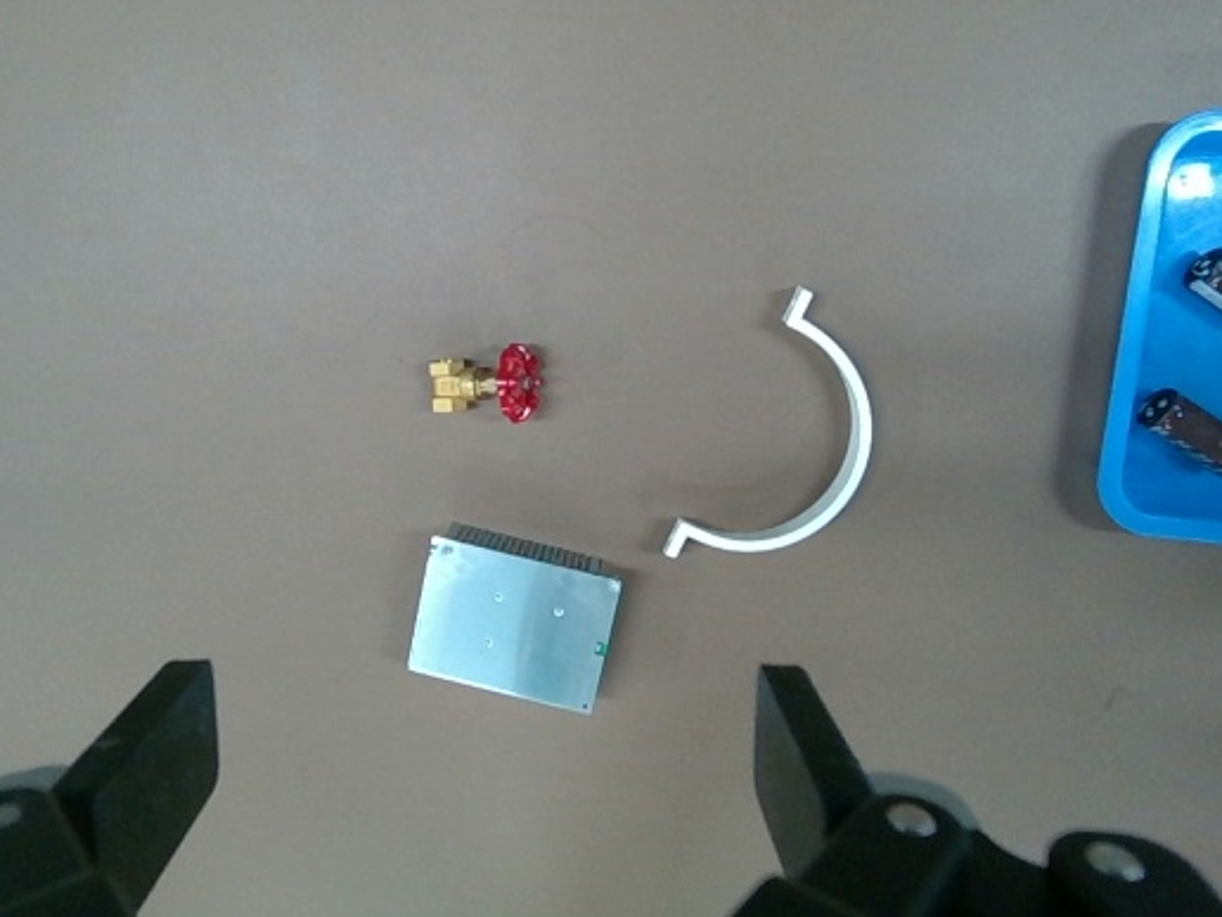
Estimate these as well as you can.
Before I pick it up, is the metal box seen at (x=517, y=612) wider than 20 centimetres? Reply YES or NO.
NO
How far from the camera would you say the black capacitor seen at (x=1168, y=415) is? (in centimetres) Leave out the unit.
56.8
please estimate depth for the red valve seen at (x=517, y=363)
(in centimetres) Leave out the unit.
59.4
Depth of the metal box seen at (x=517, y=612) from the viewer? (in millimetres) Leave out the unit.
616
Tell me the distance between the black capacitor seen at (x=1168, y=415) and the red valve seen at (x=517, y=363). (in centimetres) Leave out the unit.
40.9
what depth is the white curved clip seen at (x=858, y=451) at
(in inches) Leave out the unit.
23.4
